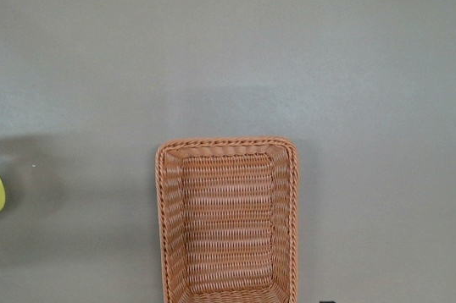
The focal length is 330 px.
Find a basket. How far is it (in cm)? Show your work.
Location: (228, 190)
Edge pixels: (160, 232), (296, 228)
Apparent size = sqrt((296 - 160)^2 + (232 - 228)^2) = 136 px
True size ≈ 24.2 cm
Distance from the camera = focal length * true size / apparent size = 330 * 24.2 / 136 = 58.7 cm
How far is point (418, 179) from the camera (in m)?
0.64
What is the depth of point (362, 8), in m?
0.58
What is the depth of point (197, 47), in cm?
57.9
